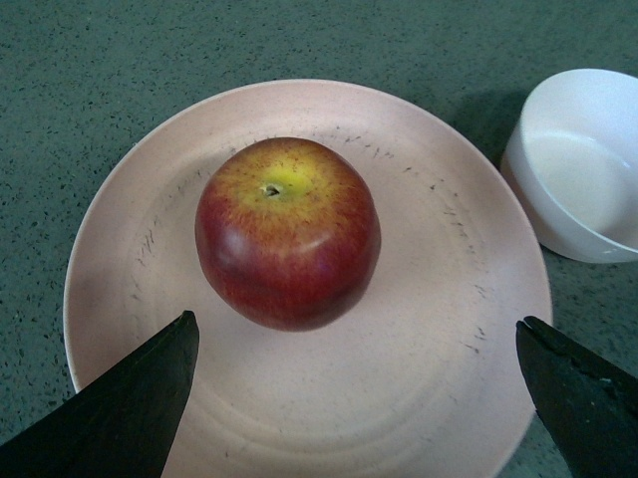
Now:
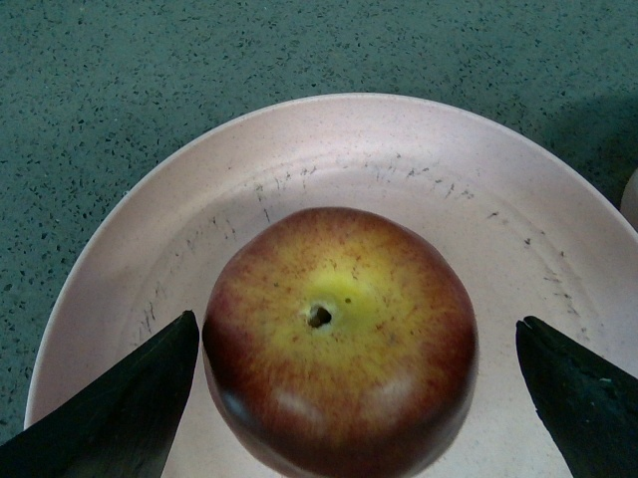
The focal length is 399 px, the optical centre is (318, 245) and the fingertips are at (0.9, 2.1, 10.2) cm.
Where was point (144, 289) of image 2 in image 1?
[145, 220]
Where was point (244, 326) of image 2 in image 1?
[225, 195]
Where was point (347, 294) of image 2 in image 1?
[290, 181]
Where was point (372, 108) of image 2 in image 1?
[316, 90]
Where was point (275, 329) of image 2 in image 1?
[245, 195]
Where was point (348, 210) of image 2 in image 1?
[291, 137]
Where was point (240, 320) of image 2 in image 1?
[223, 192]
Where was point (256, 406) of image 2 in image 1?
[232, 240]
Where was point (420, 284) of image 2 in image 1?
[333, 171]
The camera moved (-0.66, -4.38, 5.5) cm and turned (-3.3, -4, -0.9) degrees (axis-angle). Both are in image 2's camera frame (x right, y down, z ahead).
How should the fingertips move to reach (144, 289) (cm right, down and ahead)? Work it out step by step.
Same point in image 1: (145, 220)
Lens distortion: small
Without the rotation = (145, 220) rotated by (3.3, 4, 0.9) degrees = (177, 195)
Parallax in y = 195 - 289 = -94 px
Pixels from centre = 195 - 245 = -50 px
Depth = (focal length * move down - pixels from centre * move ahead) / parallax = (399 * (-4.38) - (-50) * 5.5) / (-94) = (-1747.62 - (-275)) / (-94) = -1472.62 / (-94) = 15.7 cm
Right of the camera = (x - centre x) * depth / focal length = (144 - 318) * 15.7 / 399 = -6.8 cm
Down from the camera = (y - centre y) * depth / focal length = (289 - 245) * 15.7 / 399 = 1.7 cm
From the fingertips = (right, down, depth) - fingertips = (-6.8, 1.7, 15.7) - (0.9, 2.1, 10.2) = (-7.7, -0.4, 5.5) cm
Between the fingers? no
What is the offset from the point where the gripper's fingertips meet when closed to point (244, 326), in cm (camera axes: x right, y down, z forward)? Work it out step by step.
Same point in image 1: (225, 195)
Lens distortion: small
Without the rotation = (225, 195) rotated by (3.3, 4, 0.9) degrees = (254, 171)
Parallax in y = 171 - 326 = -155 px
Pixels from centre = 171 - 245 = -74 px
Depth = (focal length * move down - pixels from centre * move ahead) / parallax = (399 * (-4.38) - (-74) * 5.5) / (-155) = (-1747.62 - (-407)) / (-155) = -1340.62 / (-155) = 8.6 cm
Right of the camera = (x - centre x) * depth / focal length = (244 - 318) * 8.6 / 399 = -1.6 cm
Down from the camera = (y - centre y) * depth / focal length = (326 - 245) * 8.6 / 399 = 1.7 cm
From the fingertips = (right, down, depth) - fingertips = (-1.6, 1.7, 8.6) - (0.9, 2.1, 10.2) = (-2.5, -0.4, -1.6) cm
Between the fingers? maybe
